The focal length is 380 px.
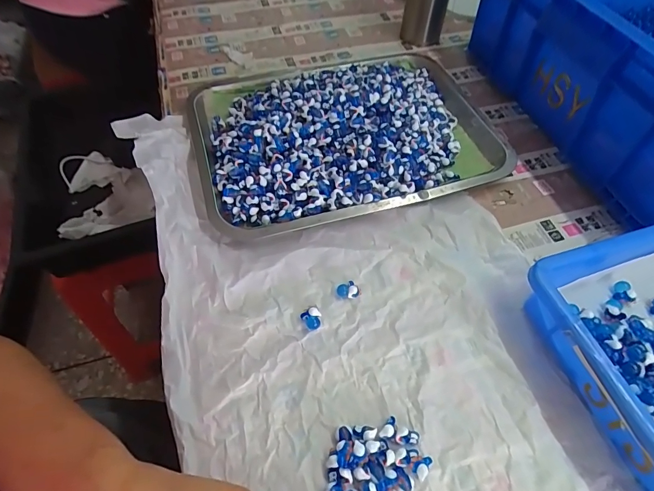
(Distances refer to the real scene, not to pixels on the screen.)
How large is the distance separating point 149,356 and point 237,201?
2.148ft

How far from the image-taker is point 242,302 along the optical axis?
0.349 meters

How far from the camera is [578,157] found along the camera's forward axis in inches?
17.43

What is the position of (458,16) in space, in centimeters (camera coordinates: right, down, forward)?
(23.0, -39.8, 66.9)

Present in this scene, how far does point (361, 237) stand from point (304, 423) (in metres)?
0.181

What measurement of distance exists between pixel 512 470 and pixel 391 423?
0.092 m

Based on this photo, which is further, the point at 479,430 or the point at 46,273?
the point at 46,273

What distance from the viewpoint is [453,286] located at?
0.362m

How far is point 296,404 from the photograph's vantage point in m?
0.305

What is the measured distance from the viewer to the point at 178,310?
34.0cm

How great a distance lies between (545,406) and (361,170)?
27.2cm

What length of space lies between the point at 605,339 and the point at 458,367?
0.407ft

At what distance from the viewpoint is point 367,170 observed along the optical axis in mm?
411

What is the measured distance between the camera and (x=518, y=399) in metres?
0.308

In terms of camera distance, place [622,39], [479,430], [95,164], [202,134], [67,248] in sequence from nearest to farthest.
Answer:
1. [479,430]
2. [622,39]
3. [202,134]
4. [67,248]
5. [95,164]

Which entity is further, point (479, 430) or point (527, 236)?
point (527, 236)

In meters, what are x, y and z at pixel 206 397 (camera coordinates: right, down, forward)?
(-0.096, 0.121, 0.306)

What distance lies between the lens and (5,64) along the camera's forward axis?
167.7 centimetres

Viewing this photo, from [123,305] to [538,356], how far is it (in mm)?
1115

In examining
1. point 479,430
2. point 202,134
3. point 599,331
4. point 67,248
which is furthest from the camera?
point 67,248

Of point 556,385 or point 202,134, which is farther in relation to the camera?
point 202,134

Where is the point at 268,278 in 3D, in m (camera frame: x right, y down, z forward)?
(-0.055, 0.031, 0.362)

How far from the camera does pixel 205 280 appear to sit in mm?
359
